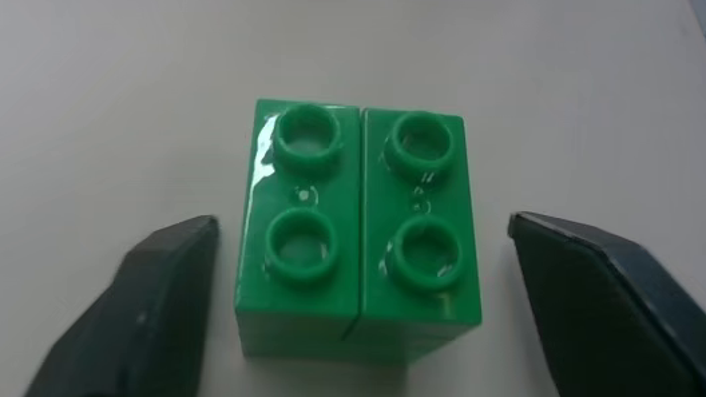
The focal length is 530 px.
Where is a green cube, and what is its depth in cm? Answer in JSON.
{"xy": [355, 229], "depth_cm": 7.8}
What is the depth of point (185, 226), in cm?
9.3
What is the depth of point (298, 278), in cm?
7.1
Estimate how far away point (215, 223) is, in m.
0.097
